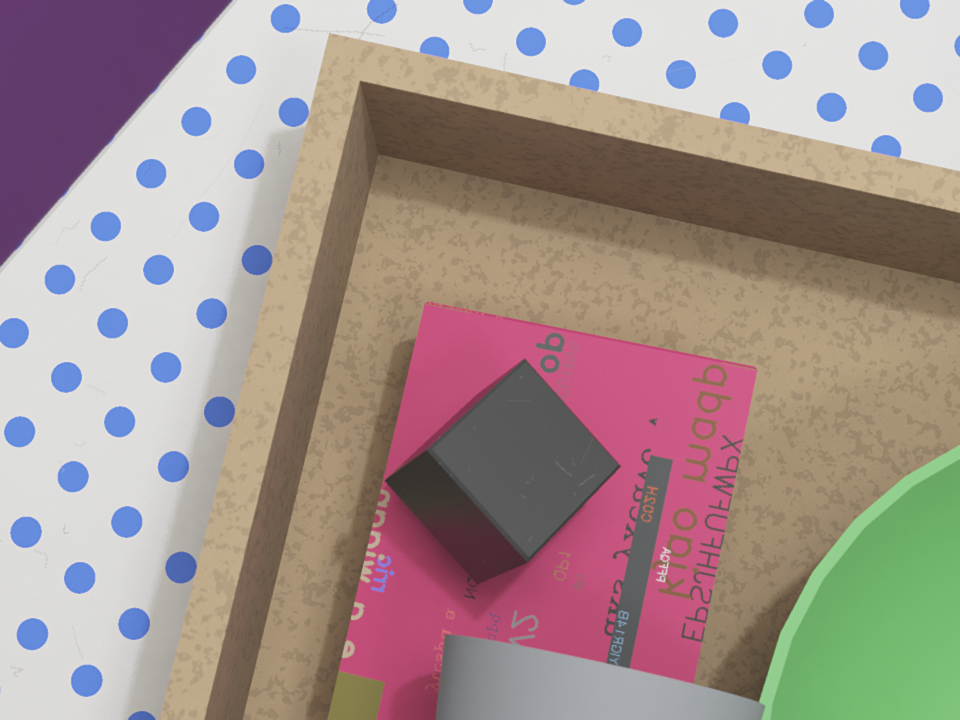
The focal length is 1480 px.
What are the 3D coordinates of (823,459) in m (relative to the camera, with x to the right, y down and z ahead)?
(0.101, 0.029, 0.436)

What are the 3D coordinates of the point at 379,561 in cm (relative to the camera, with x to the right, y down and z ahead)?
(-2.7, 5.4, 39.4)

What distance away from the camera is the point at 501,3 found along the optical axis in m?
0.46

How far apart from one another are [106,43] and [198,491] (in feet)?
3.27

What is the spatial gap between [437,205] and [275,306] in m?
0.09

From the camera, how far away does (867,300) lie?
0.44m

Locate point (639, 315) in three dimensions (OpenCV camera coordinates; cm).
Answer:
(4.8, -1.3, 44.1)

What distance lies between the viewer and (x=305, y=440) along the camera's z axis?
427 mm

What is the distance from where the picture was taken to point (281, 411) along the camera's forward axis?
0.37 metres

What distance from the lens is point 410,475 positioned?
0.36 metres

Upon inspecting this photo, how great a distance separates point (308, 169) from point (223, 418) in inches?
3.92

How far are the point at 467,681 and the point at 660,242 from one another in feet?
0.56

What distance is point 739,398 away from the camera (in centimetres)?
38.7

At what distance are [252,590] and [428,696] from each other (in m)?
0.05

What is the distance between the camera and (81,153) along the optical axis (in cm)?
133.2

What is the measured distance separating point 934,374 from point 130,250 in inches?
9.58

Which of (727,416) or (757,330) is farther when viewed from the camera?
(757,330)

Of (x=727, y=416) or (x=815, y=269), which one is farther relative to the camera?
(x=815, y=269)

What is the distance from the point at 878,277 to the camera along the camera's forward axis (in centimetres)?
44.3

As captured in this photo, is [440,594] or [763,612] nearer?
[440,594]

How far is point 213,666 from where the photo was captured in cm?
35.7
